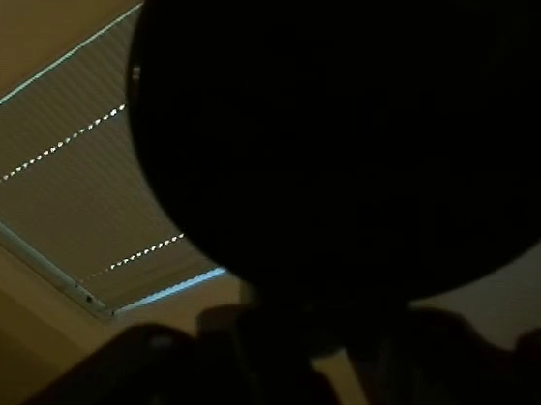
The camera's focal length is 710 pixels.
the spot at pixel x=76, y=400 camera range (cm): 10
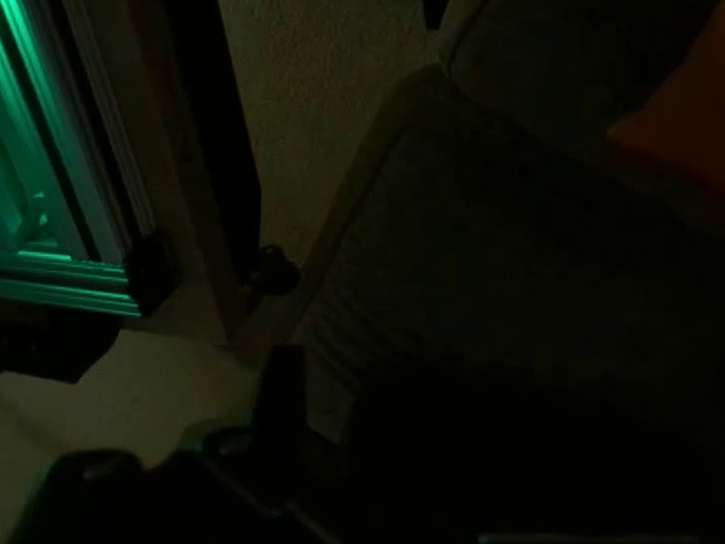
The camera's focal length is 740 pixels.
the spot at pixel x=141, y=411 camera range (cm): 200
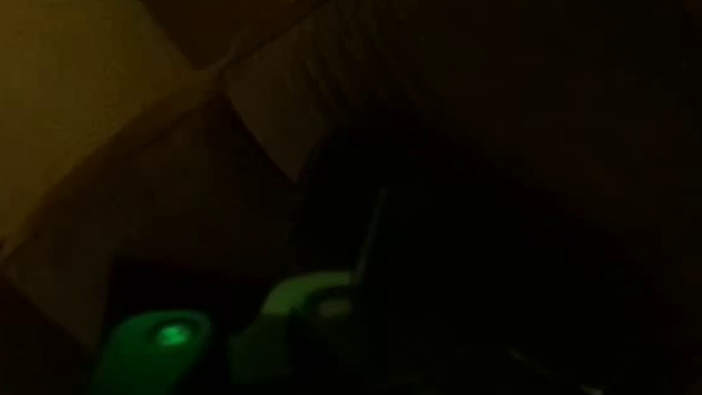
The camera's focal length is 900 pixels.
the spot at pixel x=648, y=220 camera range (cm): 93
